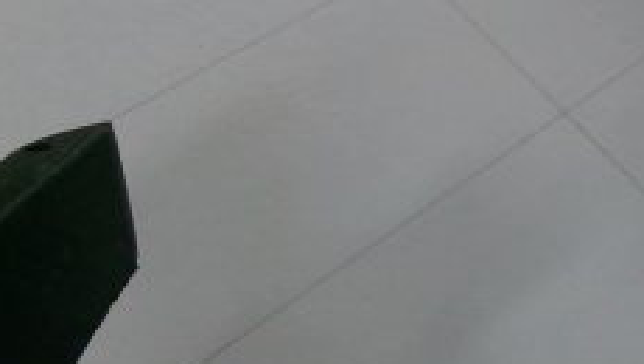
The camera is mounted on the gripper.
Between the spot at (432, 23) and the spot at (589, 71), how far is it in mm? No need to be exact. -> 62 mm
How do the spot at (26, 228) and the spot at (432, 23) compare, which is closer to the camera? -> The spot at (26, 228)
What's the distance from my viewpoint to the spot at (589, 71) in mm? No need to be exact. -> 219 mm
